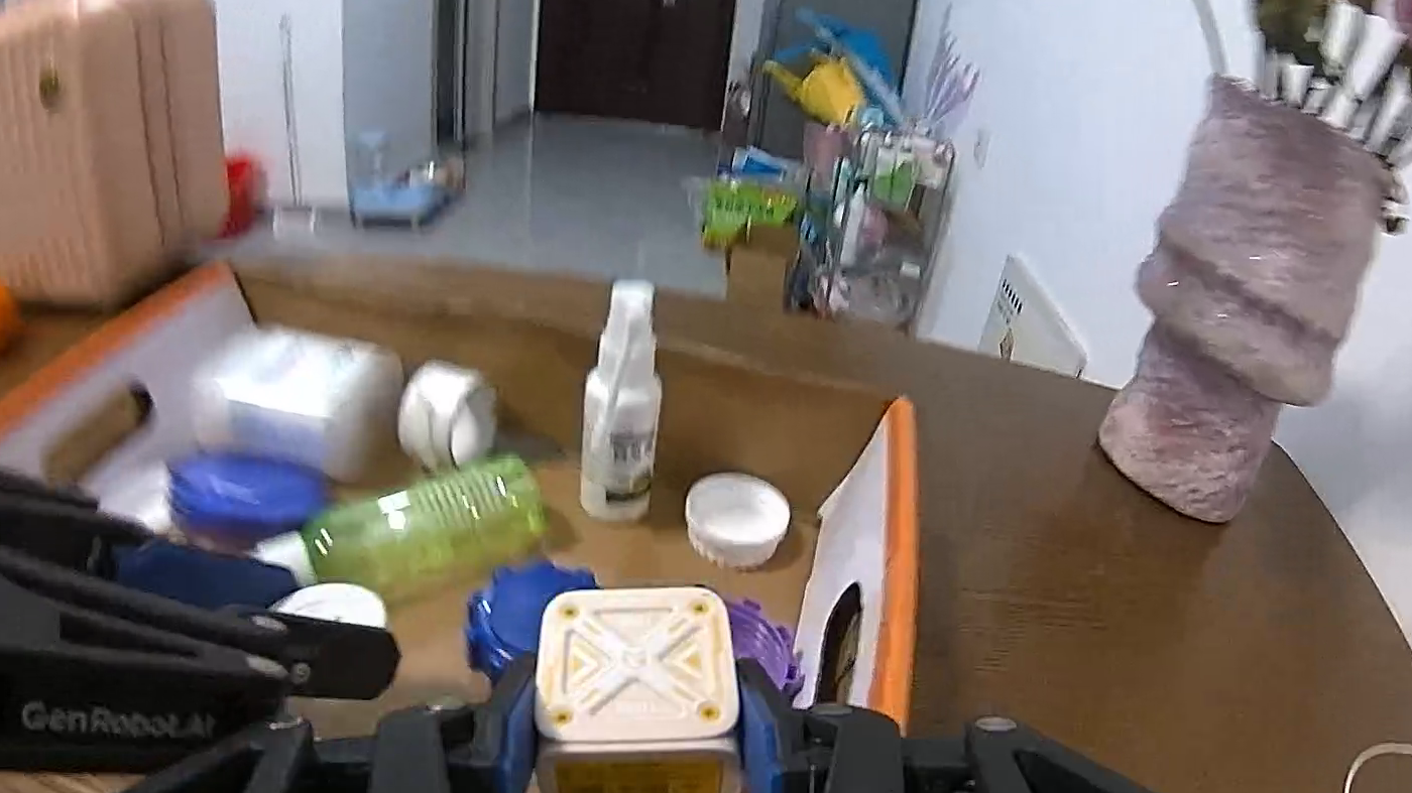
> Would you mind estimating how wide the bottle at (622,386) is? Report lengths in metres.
My estimate is 0.027 metres.
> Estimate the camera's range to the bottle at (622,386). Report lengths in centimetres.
Roughly 26.3 centimetres.
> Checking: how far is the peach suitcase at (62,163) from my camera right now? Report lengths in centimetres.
The depth is 34.3 centimetres.
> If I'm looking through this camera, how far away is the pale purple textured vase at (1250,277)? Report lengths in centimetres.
The depth is 26.3 centimetres.
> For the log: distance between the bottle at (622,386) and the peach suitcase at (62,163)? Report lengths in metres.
The distance is about 0.419 metres.
